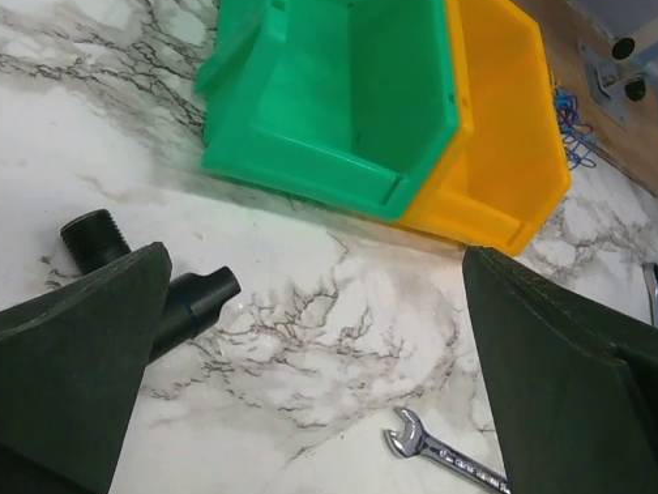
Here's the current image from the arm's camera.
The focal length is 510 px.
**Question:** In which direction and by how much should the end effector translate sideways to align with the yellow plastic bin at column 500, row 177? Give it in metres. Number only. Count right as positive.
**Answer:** +0.126

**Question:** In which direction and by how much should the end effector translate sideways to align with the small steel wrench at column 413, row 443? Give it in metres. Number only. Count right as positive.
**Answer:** +0.047

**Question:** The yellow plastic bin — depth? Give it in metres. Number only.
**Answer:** 0.381

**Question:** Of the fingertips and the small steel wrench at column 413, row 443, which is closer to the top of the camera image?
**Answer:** the fingertips

